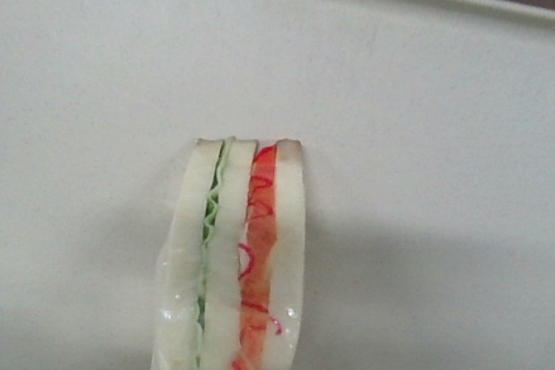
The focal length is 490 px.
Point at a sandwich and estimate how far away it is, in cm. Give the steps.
Position in the image: (229, 316)
Edges: (154, 335), (296, 344)
Span in the image = √((296 - 154)² + (344 - 335)²) = 142 px
Actual span ≈ 4.5 cm
Depth = focal length × actual span / span in the image = 490 × 4.5 / 142 = 15.5 cm
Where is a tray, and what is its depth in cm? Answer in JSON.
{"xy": [14, 125], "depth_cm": 20.8}
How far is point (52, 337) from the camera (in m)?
0.231
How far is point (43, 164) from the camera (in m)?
0.213
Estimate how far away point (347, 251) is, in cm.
22.9
